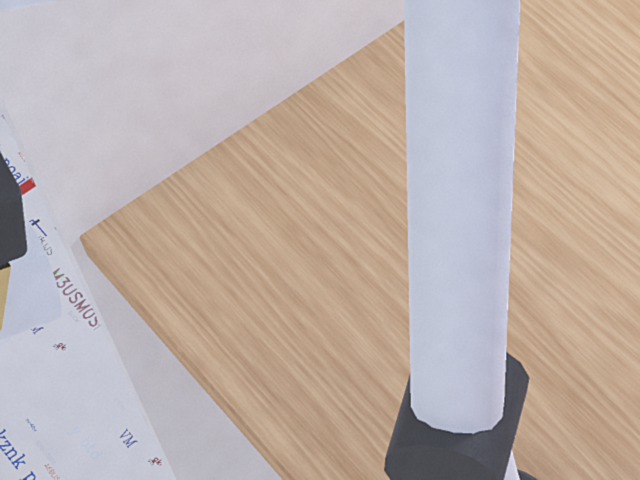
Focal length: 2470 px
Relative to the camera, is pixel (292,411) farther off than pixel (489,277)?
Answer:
Yes
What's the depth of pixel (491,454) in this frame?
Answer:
Approximately 1.56 meters
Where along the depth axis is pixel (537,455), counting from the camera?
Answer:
Approximately 1.77 meters
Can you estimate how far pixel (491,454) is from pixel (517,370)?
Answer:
Approximately 0.07 meters
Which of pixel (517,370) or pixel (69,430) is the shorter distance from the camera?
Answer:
Pixel (517,370)
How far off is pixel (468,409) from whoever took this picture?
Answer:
Approximately 1.54 meters
